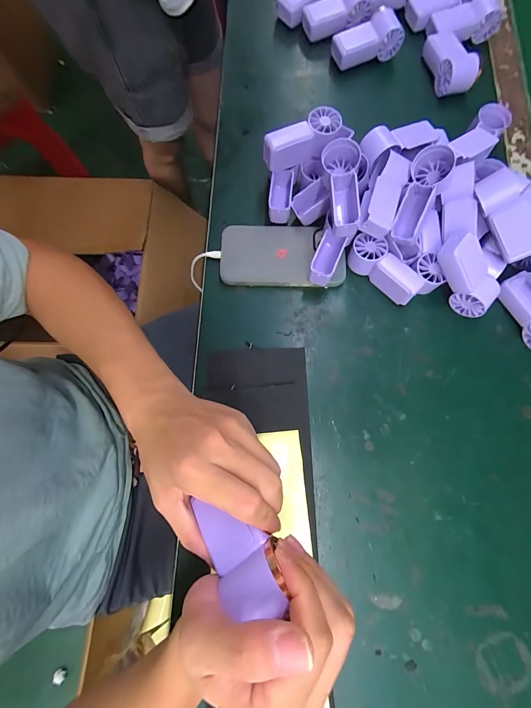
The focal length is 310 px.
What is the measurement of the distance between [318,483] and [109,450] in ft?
0.854

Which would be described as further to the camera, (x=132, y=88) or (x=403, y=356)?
(x=132, y=88)

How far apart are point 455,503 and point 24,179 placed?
1.055 meters

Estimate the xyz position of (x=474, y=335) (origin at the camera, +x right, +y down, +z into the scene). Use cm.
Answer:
(25.0, -2.1, 36.6)

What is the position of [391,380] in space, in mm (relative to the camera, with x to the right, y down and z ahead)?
(146, 31, 353)

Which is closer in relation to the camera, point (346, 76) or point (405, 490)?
point (405, 490)

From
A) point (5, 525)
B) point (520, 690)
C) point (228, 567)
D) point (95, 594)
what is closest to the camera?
point (228, 567)

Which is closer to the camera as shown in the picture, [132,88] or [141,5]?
[141,5]

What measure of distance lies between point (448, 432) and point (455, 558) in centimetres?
12.4

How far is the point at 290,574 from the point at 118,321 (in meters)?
0.244

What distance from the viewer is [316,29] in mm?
457

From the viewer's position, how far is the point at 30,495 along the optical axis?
0.279 meters

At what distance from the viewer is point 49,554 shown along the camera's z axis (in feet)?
1.009

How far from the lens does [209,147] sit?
82.5 centimetres

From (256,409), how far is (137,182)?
0.672 metres

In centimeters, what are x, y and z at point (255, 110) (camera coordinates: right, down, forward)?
(-1.5, -35.0, 44.7)

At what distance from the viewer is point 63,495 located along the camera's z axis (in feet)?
0.989

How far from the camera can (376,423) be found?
0.339 meters

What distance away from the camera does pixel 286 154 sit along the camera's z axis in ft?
1.191

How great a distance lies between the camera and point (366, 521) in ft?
1.023

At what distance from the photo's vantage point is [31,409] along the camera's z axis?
326 mm

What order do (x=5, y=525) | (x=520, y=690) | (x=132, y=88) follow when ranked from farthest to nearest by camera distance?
(x=132, y=88), (x=520, y=690), (x=5, y=525)

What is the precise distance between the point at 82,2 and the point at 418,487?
76.0 centimetres
